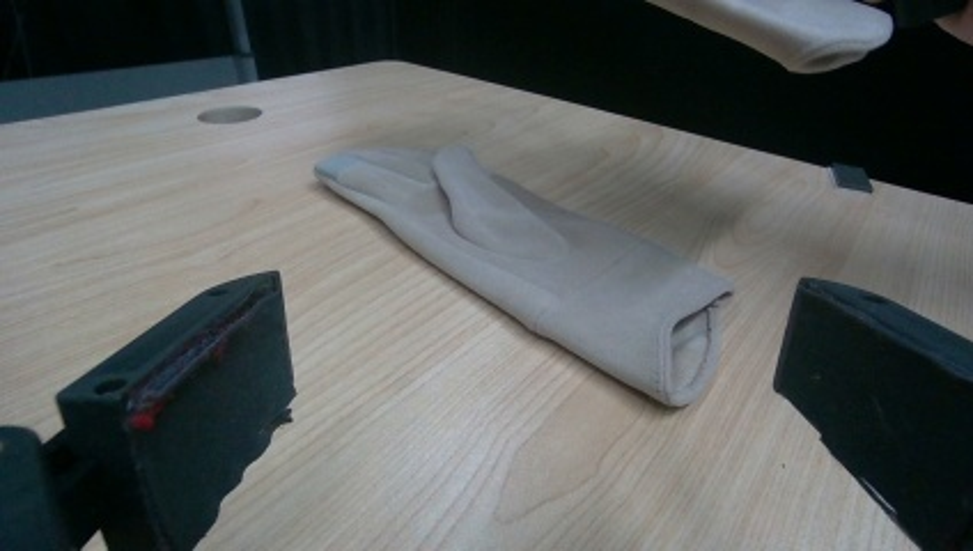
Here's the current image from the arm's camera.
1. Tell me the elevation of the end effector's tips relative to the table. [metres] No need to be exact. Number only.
0.06
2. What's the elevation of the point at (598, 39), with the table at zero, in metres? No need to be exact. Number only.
0.04
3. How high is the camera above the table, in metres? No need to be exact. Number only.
0.13
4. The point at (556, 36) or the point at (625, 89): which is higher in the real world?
point at (556, 36)
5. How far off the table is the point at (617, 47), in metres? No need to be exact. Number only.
0.04
